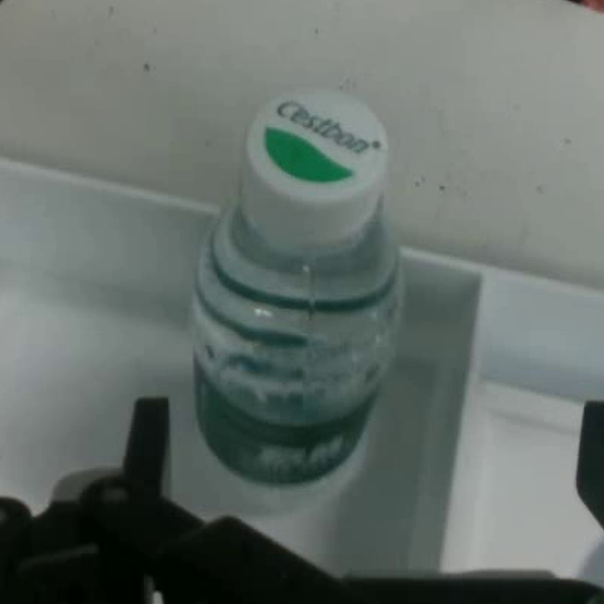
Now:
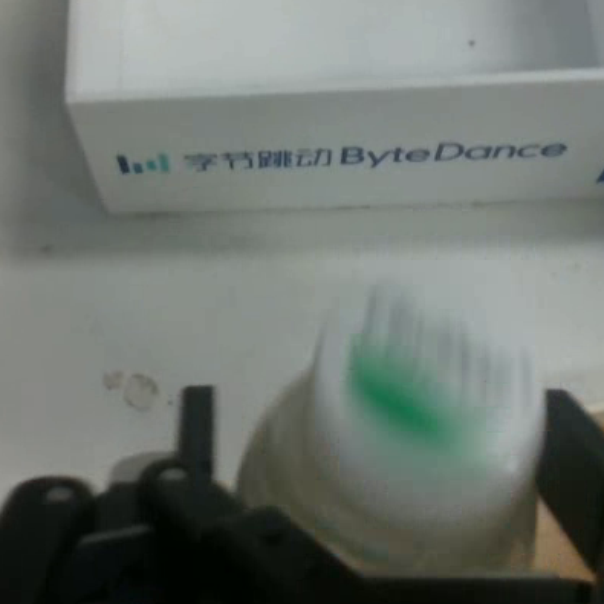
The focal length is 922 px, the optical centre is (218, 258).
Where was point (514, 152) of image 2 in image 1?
out of view
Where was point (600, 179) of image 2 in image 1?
out of view
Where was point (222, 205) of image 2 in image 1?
out of view
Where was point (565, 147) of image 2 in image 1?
out of view
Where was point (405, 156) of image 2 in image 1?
out of view
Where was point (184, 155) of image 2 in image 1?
out of view
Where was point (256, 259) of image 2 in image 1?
out of view
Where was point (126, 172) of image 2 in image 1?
out of view
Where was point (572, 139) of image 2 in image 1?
out of view
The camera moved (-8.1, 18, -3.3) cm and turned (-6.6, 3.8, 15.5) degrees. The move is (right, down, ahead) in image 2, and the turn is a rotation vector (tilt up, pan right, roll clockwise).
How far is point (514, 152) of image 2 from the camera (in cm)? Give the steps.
Match in image 1: out of view, so can't triangulate
Estimated depth ≈ 31.1 cm
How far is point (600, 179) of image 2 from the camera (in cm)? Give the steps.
Match in image 1: out of view, so can't triangulate
Estimated depth ≈ 32.8 cm
